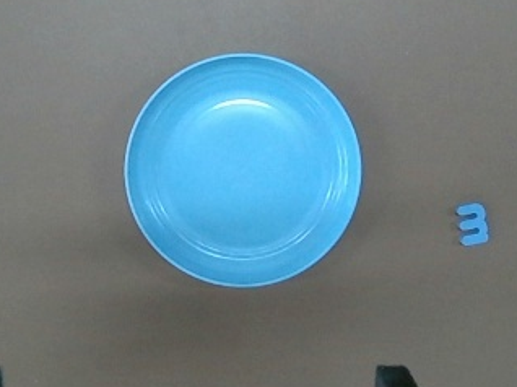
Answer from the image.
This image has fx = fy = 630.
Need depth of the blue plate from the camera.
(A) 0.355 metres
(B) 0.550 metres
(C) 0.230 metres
B

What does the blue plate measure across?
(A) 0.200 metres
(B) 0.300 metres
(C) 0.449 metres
A

